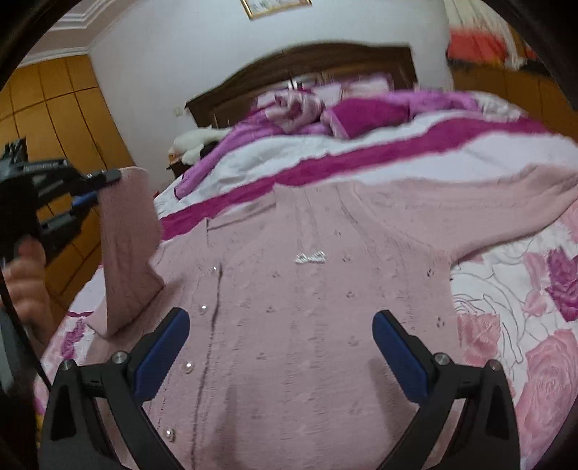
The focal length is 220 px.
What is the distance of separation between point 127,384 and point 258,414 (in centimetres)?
10.6

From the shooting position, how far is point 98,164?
4.706 ft

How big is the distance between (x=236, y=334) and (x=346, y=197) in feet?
0.725

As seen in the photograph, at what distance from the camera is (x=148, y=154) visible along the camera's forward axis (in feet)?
6.177

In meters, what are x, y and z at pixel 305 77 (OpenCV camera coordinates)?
(0.211, -1.347, 1.367)

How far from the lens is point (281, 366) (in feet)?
0.483

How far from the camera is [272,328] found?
0.180 meters

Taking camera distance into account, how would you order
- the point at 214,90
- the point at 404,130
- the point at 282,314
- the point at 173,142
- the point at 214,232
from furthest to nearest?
the point at 173,142 → the point at 214,90 → the point at 404,130 → the point at 214,232 → the point at 282,314

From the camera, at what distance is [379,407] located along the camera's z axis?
99mm

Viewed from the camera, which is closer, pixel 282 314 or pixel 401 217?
pixel 282 314

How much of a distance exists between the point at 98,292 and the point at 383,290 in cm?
58.1

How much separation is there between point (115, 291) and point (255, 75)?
1869mm

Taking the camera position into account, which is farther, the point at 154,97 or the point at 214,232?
the point at 154,97

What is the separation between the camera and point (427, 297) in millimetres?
142

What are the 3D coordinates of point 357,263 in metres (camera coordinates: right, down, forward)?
(0.075, 0.015, 0.202)

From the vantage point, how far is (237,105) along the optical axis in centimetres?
151.4

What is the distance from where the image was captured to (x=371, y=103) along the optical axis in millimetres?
522

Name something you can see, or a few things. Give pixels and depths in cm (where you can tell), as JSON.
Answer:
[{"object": "dark headboard", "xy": [300, 72], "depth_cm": 135.9}, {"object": "bed", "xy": [524, 325]}, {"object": "pink cardigan", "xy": [311, 289], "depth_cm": 20.0}, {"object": "shiny bow", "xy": [314, 258], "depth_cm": 23.2}]
